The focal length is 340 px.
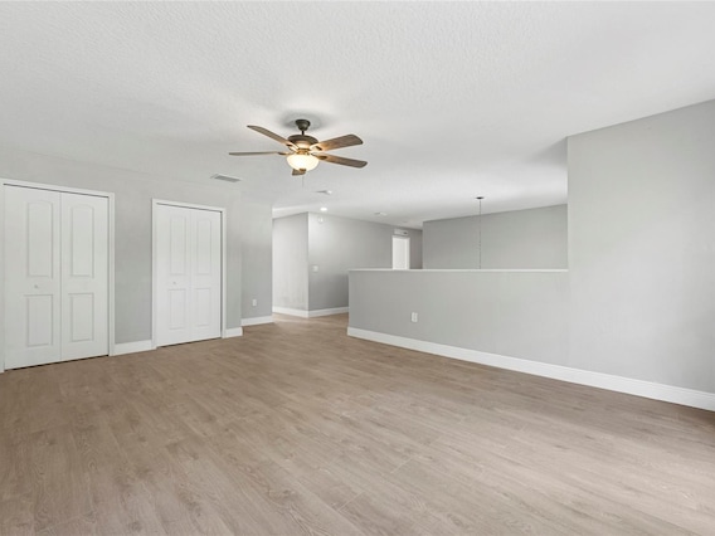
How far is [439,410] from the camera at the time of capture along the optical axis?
108 inches

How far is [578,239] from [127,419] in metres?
4.27

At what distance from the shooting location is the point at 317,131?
3.41m

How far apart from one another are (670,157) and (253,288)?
6800 mm

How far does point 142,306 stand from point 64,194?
5.51 feet

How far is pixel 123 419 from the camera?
8.74 feet

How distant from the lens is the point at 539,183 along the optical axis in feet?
17.5

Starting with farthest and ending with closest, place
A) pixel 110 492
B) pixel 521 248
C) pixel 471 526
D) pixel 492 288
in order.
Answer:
pixel 521 248 > pixel 492 288 > pixel 110 492 > pixel 471 526

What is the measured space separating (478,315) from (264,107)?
129 inches

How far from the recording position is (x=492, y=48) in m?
2.07

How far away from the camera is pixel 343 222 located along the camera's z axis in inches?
357

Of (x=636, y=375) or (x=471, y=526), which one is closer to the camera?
(x=471, y=526)

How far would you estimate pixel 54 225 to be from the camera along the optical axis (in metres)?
4.27

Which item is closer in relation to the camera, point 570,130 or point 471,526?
point 471,526

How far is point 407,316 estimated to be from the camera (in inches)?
200

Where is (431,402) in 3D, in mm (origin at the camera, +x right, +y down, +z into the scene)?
(650, 1169, 2932)

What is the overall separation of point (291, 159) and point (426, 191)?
3.42m

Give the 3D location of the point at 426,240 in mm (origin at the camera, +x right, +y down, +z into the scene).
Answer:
(2018, -793, 9771)

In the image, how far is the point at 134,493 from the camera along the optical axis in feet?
5.83

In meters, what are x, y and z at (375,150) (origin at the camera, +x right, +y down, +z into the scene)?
(0.22, -1.37, 3.93)

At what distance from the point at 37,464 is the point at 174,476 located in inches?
34.4

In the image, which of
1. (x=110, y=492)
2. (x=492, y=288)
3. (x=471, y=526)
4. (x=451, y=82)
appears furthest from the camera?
(x=492, y=288)

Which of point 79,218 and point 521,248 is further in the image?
point 521,248
